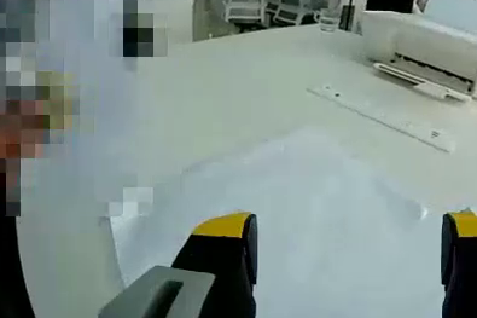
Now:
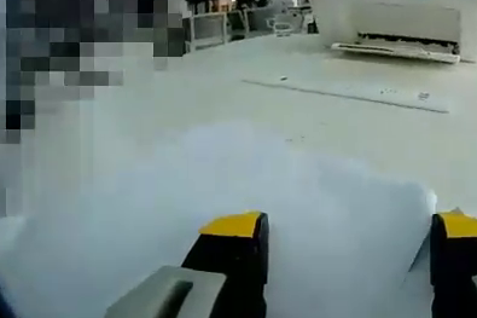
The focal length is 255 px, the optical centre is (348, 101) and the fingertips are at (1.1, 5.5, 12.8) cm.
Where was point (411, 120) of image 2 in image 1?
[421, 153]
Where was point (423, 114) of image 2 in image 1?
[431, 150]
